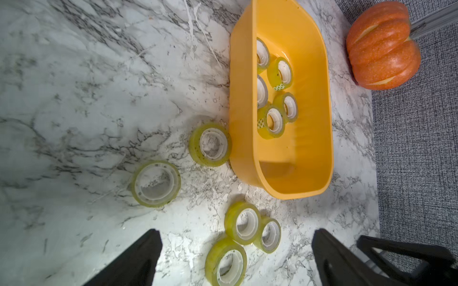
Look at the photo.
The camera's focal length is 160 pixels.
Operator: Relative move from jaws to the roll @ (210, 142)? (in meters)
Robot: left 0.026 m, up 0.008 m and forward 0.102 m
